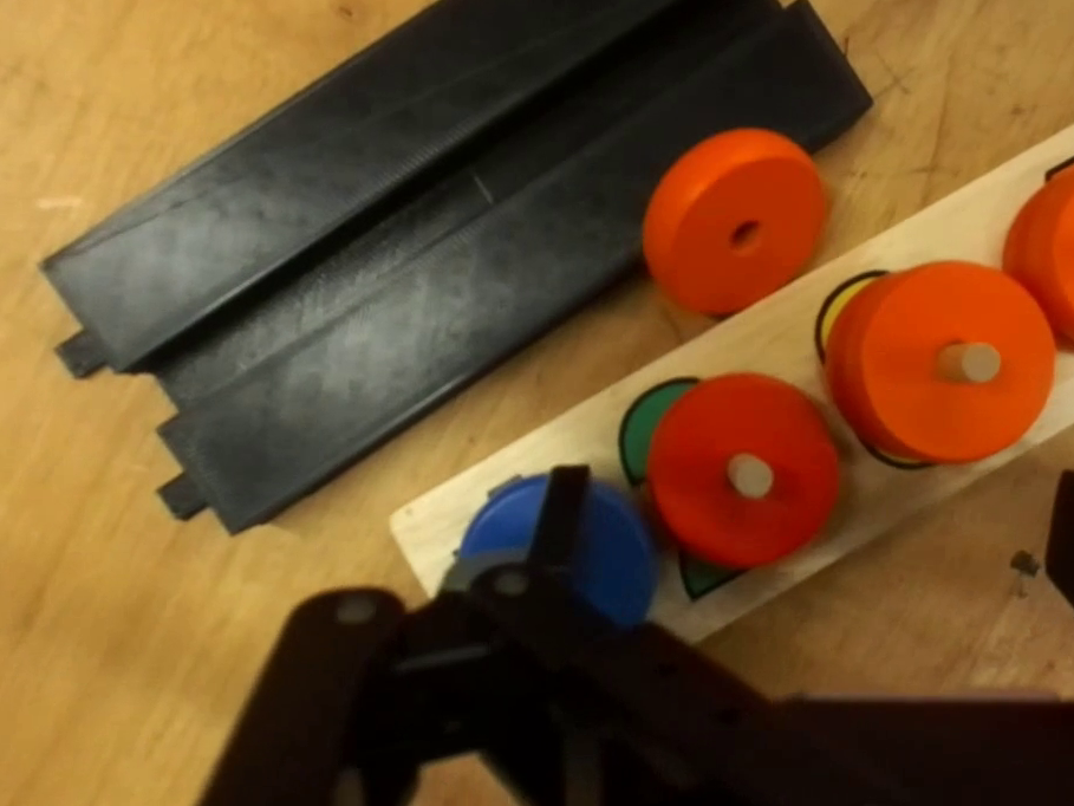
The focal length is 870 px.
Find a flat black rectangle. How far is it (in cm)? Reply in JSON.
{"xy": [306, 221], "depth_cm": 16.3}
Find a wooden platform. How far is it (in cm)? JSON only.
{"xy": [950, 235], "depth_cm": 17.3}
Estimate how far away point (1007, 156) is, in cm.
18.5
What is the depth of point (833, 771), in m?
0.075
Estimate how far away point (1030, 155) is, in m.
0.173
